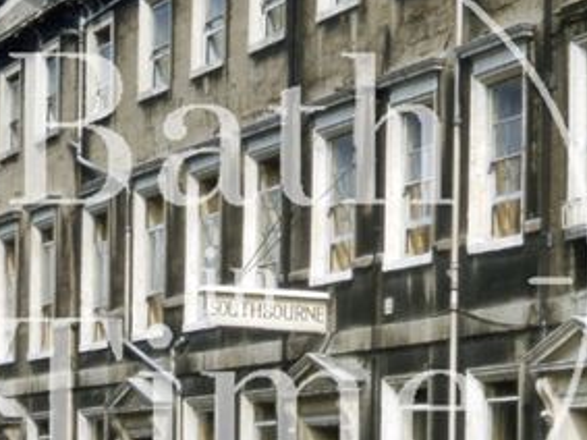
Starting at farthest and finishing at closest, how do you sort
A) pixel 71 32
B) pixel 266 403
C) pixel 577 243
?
pixel 71 32 > pixel 266 403 > pixel 577 243

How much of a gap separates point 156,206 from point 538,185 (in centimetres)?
1131

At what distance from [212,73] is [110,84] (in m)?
4.22

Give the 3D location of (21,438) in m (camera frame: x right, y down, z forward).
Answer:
(-5.12, 4.12, 37.23)

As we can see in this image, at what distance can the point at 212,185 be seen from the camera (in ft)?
101

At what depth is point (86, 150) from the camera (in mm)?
35214

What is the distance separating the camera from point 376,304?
84.8 feet

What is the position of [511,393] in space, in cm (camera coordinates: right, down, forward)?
(255, 203, 2331)

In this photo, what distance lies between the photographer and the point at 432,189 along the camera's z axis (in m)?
24.9

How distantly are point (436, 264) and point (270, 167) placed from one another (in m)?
5.38

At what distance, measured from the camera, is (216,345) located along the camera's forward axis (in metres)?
30.2

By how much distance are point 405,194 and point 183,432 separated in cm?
712

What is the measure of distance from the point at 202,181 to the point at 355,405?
6.28 metres

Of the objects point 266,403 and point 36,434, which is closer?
point 266,403

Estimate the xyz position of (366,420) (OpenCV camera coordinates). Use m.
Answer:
(0.95, 2.62, 25.93)

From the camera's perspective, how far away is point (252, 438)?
29.0 m

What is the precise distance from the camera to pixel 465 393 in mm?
23765

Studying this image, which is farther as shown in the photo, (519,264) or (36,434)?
(36,434)

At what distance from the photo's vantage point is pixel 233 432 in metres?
29.6

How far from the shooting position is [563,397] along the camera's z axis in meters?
22.0

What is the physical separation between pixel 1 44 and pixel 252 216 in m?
11.8

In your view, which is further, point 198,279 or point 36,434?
point 36,434

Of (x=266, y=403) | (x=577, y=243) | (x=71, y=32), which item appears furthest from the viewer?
(x=71, y=32)
